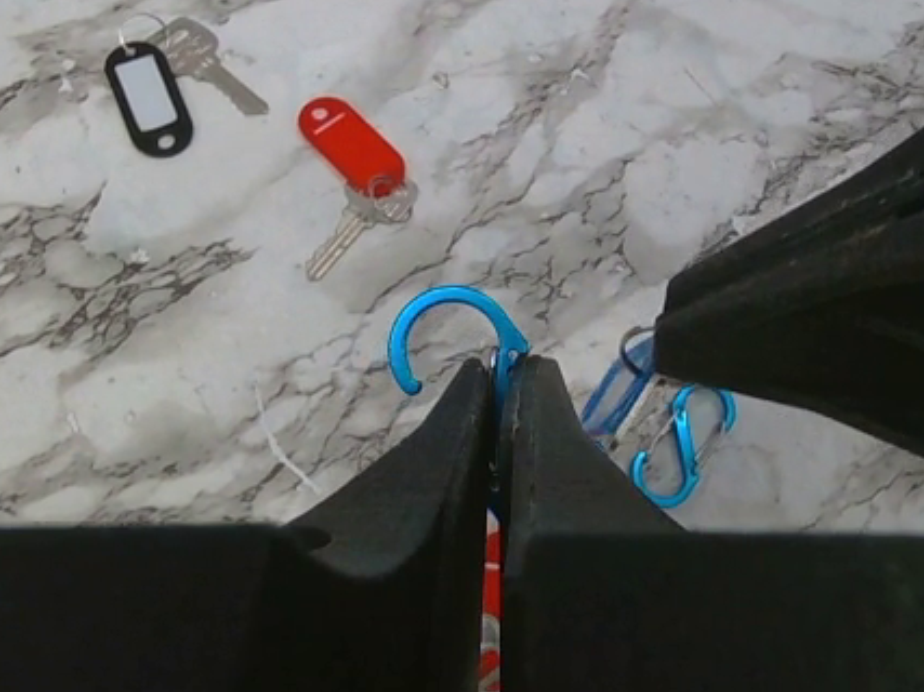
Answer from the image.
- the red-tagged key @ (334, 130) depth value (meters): 0.322
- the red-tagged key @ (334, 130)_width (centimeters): 2.1
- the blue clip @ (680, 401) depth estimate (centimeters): 30.5
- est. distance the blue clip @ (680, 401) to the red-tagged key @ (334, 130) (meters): 0.164
